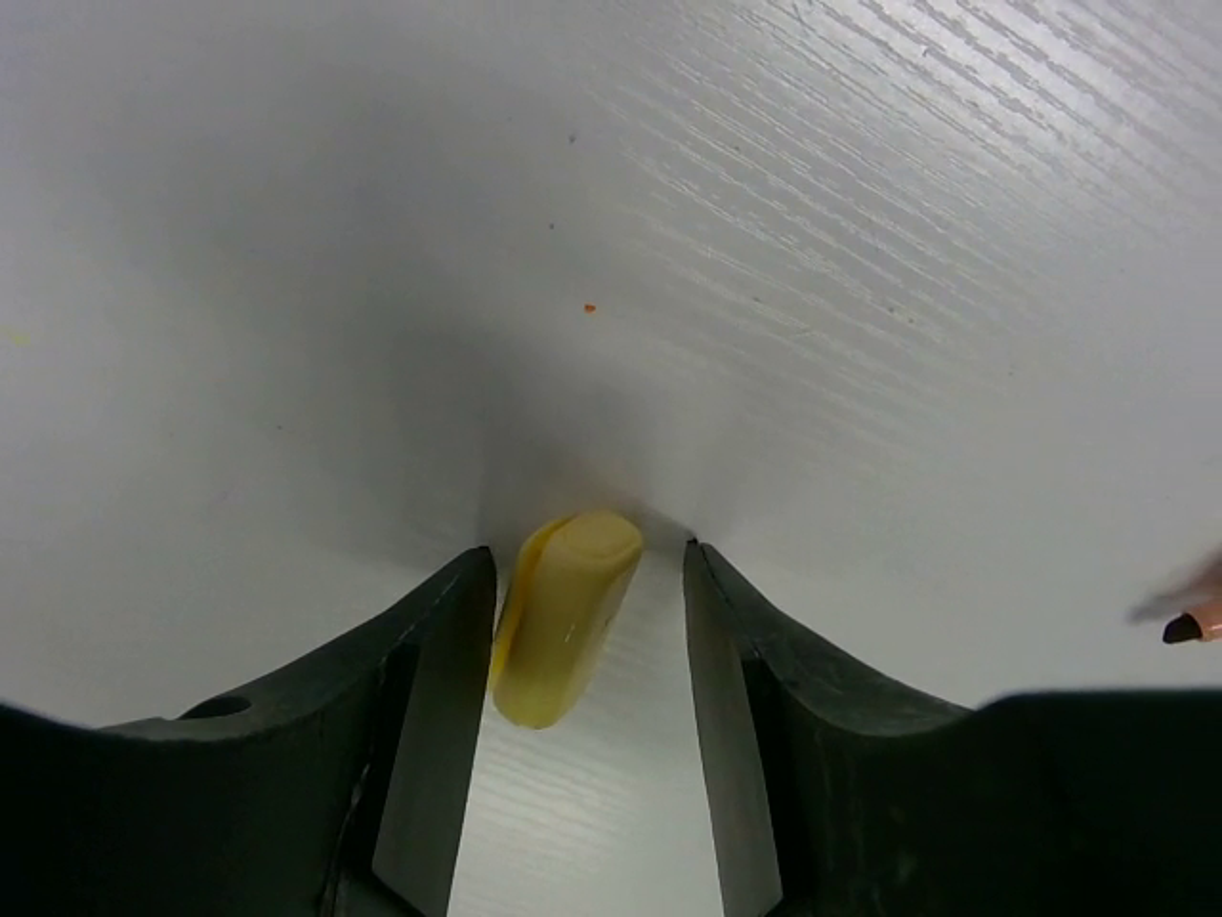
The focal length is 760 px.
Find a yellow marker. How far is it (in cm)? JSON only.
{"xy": [575, 568], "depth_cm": 13.2}
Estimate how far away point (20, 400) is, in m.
0.13
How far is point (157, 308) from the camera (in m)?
0.13
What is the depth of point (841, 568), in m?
0.15
